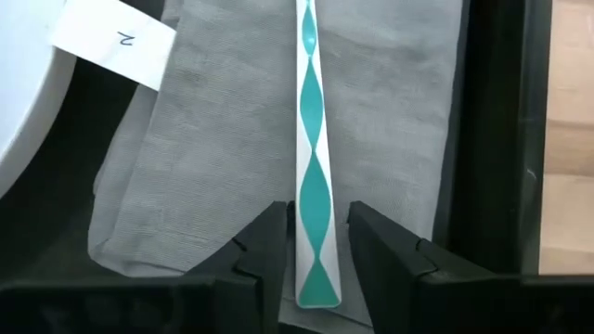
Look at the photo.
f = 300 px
Which one is farther, camera-wise: the folded grey cloth napkin seen at column 213, row 138 or pixel column 399, row 257?
Answer: It's the folded grey cloth napkin seen at column 213, row 138.
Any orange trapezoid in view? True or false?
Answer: False
teal-and-white patterned fork handle visible? True or false?
Answer: True
